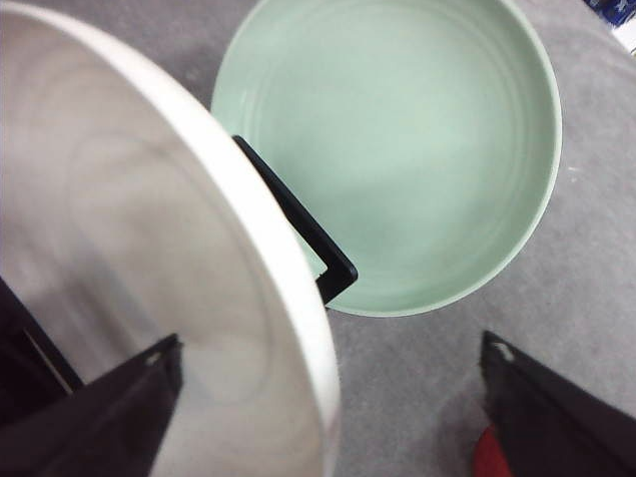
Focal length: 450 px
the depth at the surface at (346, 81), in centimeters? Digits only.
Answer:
28.1
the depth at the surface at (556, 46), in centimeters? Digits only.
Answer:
55.6
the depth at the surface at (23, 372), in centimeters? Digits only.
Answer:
22.8
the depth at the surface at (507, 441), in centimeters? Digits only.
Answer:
10.8
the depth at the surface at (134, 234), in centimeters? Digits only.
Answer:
16.9
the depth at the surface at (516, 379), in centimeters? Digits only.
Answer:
10.1
